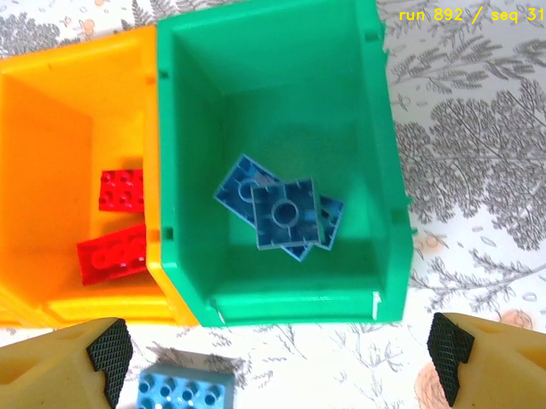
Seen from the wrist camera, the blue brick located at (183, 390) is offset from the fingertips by 6.0cm to the left.
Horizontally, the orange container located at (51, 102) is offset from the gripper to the left.
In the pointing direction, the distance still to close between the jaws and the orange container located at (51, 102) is 18.4cm.
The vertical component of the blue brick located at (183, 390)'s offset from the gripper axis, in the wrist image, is 12.9cm down.
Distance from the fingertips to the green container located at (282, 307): 10.1cm.
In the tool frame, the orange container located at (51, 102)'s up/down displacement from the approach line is 3.7cm up.
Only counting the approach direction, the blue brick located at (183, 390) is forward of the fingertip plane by 7.4cm.
